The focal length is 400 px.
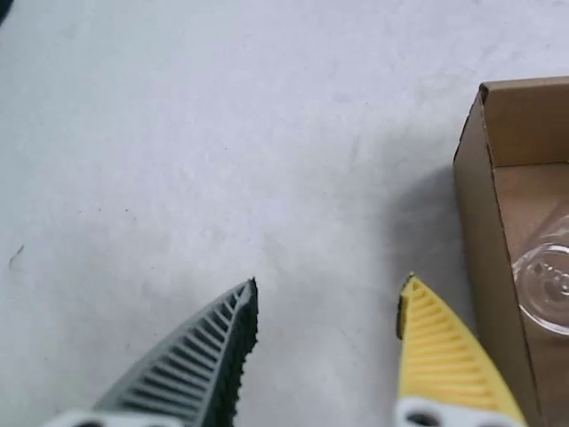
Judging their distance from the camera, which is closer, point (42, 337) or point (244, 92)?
point (42, 337)

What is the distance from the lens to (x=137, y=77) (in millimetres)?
266

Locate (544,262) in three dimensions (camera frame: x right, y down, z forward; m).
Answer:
(0.111, 0.021, 0.173)

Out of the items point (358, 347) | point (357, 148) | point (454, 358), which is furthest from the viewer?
point (357, 148)

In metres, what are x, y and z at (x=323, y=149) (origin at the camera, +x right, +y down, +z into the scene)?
(0.021, -0.035, 0.218)

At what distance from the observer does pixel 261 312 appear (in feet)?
0.596

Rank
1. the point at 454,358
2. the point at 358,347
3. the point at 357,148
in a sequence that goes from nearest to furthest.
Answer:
1. the point at 454,358
2. the point at 358,347
3. the point at 357,148

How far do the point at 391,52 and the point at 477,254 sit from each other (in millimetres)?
142

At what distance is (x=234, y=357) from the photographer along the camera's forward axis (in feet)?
0.322

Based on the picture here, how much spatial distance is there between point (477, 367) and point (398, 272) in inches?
3.67

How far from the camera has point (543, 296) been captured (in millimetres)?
167

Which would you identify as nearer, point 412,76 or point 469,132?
point 469,132

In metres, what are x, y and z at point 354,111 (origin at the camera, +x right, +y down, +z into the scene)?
(0.039, -0.058, 0.227)

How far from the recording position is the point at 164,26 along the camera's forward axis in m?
0.288

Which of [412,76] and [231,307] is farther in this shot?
[412,76]

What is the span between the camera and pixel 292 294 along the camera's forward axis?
183mm

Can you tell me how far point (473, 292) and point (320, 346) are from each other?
2.71 inches

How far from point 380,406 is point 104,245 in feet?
0.500

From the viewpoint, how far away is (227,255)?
197 mm

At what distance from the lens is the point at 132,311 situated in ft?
0.625

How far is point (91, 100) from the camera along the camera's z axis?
262 millimetres

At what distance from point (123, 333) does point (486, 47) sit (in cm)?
25.1

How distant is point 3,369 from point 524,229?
24.8 centimetres
